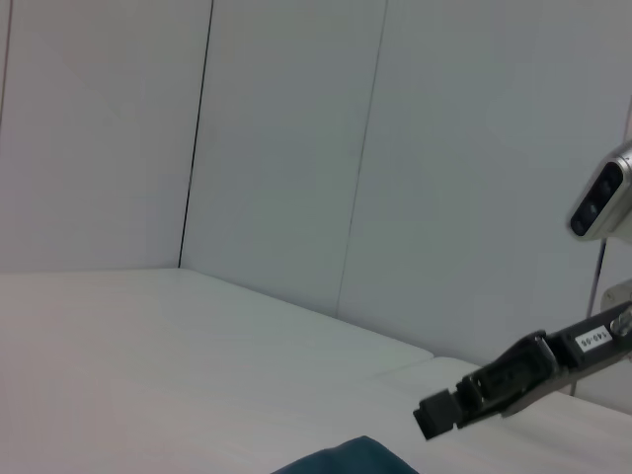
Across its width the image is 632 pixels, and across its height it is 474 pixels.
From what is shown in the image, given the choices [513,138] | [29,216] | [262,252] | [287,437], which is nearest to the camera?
[287,437]

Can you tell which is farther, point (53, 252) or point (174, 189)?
point (174, 189)

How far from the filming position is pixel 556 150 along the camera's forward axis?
0.824 metres

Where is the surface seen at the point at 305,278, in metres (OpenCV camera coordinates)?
(-0.007, 0.068, 1.077)

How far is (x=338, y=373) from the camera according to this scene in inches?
29.11

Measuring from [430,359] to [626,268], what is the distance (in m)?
0.284

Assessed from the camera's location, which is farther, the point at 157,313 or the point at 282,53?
the point at 282,53

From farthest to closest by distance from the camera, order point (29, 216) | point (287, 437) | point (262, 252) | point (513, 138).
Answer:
point (262, 252), point (29, 216), point (513, 138), point (287, 437)

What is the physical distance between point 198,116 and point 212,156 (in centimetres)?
9.2

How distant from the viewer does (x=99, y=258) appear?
1.095 metres

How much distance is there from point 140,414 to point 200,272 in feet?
2.300

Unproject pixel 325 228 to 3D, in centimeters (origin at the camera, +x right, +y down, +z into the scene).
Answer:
(2.8, -2.2, 105.0)

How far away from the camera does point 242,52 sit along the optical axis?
115.5cm

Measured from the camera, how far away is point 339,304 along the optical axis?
1035 millimetres

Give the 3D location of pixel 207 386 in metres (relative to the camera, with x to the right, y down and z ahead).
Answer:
(-0.106, 0.151, 0.627)

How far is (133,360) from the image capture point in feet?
2.199

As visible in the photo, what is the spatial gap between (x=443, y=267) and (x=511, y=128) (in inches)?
8.80

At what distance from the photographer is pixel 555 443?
630 millimetres

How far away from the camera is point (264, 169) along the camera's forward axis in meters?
1.127

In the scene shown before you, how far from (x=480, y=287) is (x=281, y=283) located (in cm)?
37.5

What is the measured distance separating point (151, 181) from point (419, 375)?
0.650 meters

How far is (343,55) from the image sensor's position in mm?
1022
